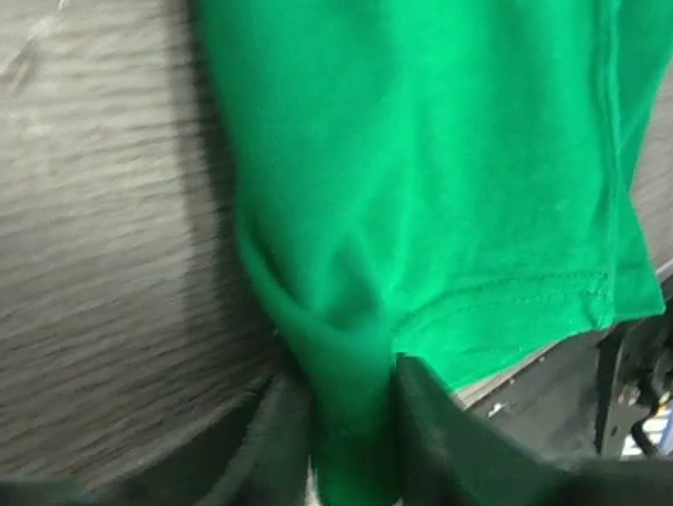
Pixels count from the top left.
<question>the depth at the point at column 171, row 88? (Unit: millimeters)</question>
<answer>115 mm</answer>
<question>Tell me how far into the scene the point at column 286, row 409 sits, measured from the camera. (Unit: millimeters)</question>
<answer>110 mm</answer>
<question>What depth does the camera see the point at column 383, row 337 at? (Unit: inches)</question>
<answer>5.1 in</answer>
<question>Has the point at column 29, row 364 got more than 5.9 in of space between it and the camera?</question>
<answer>Nope</answer>
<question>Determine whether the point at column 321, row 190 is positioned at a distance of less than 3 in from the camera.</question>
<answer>Nope</answer>
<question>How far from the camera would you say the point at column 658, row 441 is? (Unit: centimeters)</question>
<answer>40.8 cm</answer>
